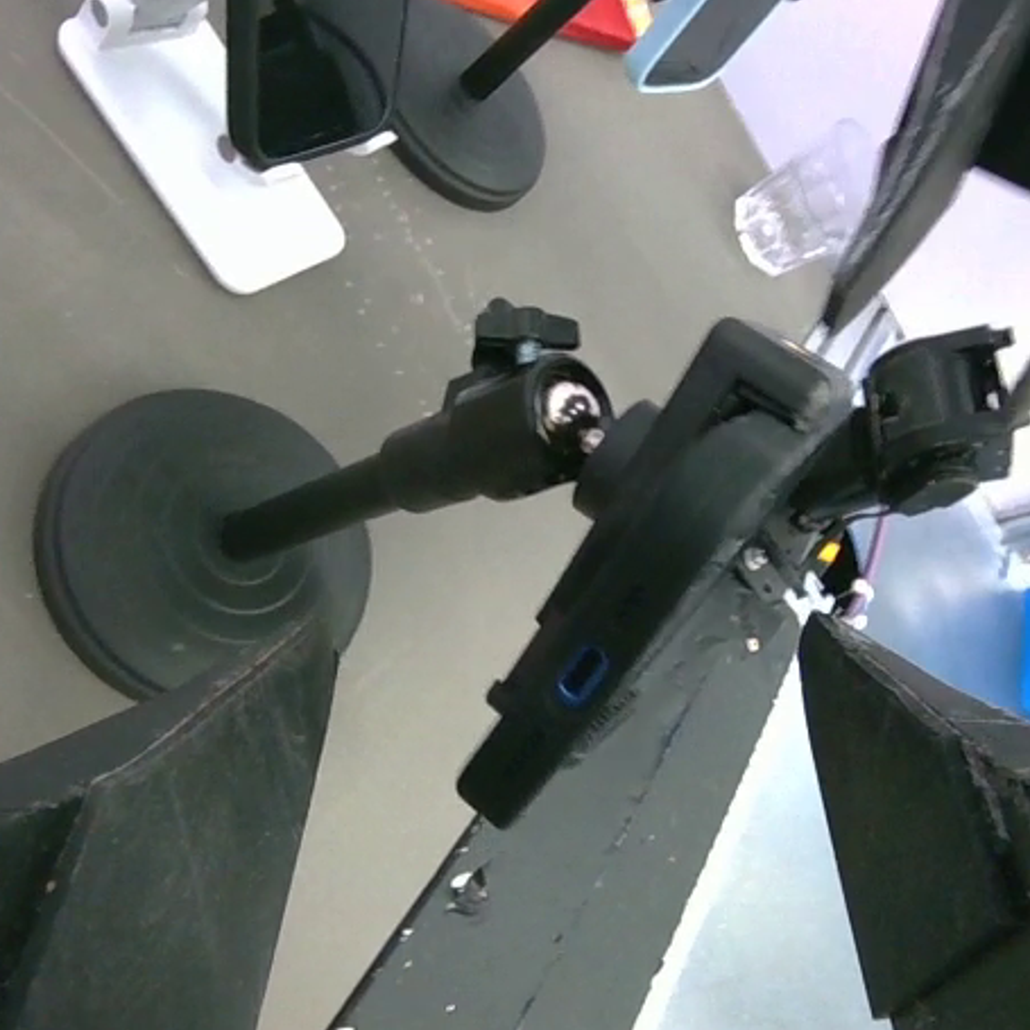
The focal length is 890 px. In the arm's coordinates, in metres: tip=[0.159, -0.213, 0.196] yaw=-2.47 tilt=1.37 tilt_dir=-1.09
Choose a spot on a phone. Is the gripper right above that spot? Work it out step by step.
Phone: pixel (311, 48)
Where the gripper would land: (562, 640)
Error right in the image: about -0.028 m
Error up in the image: about 0.209 m
Image right, in the arm's axes = (cos(yaw), sin(yaw)) = (cos(-2.47), sin(-2.47)) = (-0.783, -0.622)
Image up, in the arm's axes = (-sin(yaw), cos(yaw)) = (0.622, -0.783)
Move = error right * image right + error up * image up = -0.028 * (-0.783, -0.622) + 0.209 * (0.622, -0.783) = (0.152, -0.146) m
Goal = tip + move = (0.159, -0.213) + (0.152, -0.146) = (0.311, -0.359) m
Length of the move = sqrt(0.152^2 + (-0.146)^2) = 0.211 m
Lined up (within 0.02 m)? 0.211 >= 0.02, so no
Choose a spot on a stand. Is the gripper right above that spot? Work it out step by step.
Stand: pixel (146, 55)
Where the gripper would land: (562, 640)
Error right in the image: about -0.061 m
Error up in the image: about 0.251 m
Image right, in the arm's axes = (cos(yaw), sin(yaw)) = (cos(-2.47), sin(-2.47)) = (-0.783, -0.622)
Image up, in the arm's axes = (-sin(yaw), cos(yaw)) = (0.622, -0.783)
Move = error right * image right + error up * image up = -0.061 * (-0.783, -0.622) + 0.251 * (0.622, -0.783) = (0.204, -0.159) m
Goal = tip + move = (0.159, -0.213) + (0.204, -0.159) = (0.363, -0.372) m
Length of the move = sqrt(0.204^2 + (-0.159)^2) = 0.259 m
Lined up (within 0.02 m)? 0.259 >= 0.02, so no
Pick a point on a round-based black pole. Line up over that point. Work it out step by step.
Round-based black pole: pixel (467, 123)
Where the gripper would land: (562, 640)
Error right in the image: about 0.079 m (measured parallel to the ground, though from here the point appears left of the landing spot)
Error up in the image: about 0.314 m
Image right, in the arm's axes = (cos(yaw), sin(yaw)) = (cos(-2.47), sin(-2.47)) = (-0.783, -0.622)
Image up, in the arm's axes = (-sin(yaw), cos(yaw)) = (0.622, -0.783)
Move = error right * image right + error up * image up = 0.079 * (-0.783, -0.622) + 0.314 * (0.622, -0.783) = (0.133, -0.295) m
Goal = tip + move = (0.159, -0.213) + (0.133, -0.295) = (0.292, -0.508) m
Length of the move = sqrt(0.133^2 + (-0.295)^2) = 0.324 m
Lined up before the move (within 0.02 m)? 0.324 >= 0.02, so no
